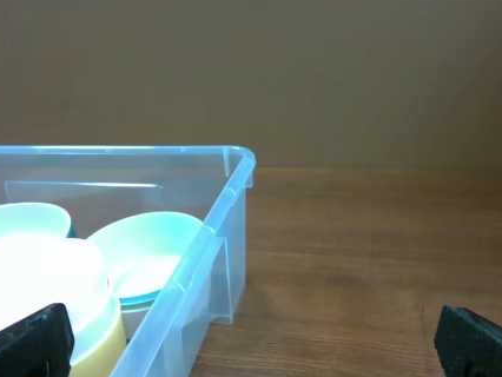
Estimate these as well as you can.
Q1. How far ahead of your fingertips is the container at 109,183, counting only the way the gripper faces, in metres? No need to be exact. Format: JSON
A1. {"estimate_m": 0.28}

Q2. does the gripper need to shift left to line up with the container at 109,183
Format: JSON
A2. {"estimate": true}

